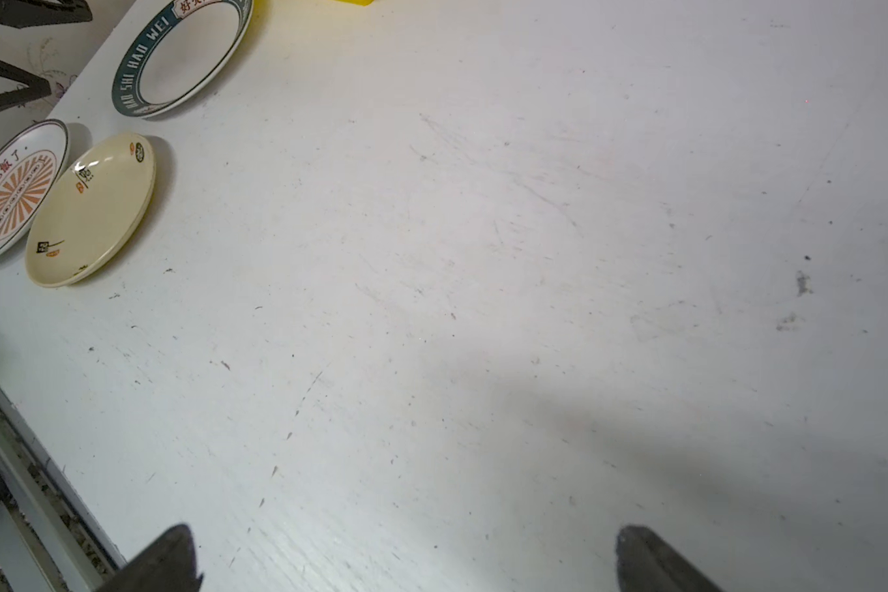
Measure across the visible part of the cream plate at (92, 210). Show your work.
Actual size ≈ 15.3 cm
Opposite edges: (37, 283), (146, 138)
Size in pixels = sqrt((146 - 37)^2 + (283 - 138)^2) = 181 px
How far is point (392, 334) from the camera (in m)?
0.246
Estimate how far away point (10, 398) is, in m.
0.356
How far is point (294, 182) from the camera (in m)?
0.325
